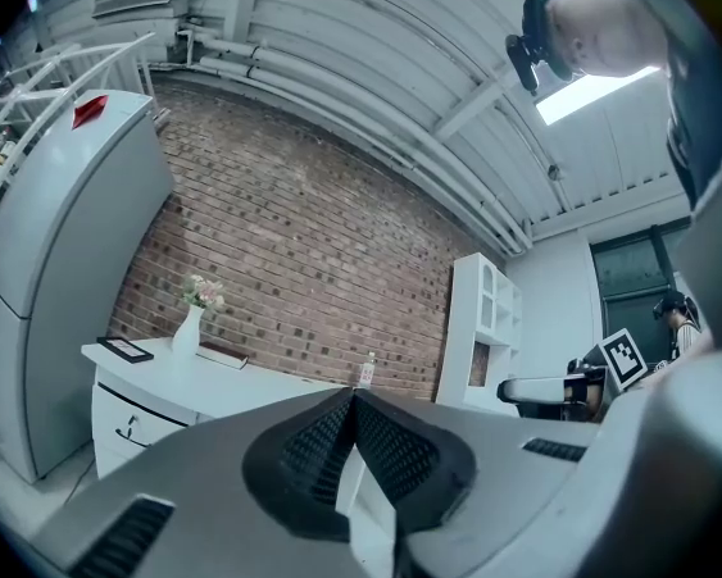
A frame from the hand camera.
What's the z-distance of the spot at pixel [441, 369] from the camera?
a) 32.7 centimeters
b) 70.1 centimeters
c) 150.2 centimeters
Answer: c
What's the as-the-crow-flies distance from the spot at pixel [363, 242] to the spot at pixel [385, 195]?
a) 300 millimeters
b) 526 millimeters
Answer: b
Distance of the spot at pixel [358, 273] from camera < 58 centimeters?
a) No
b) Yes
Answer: a
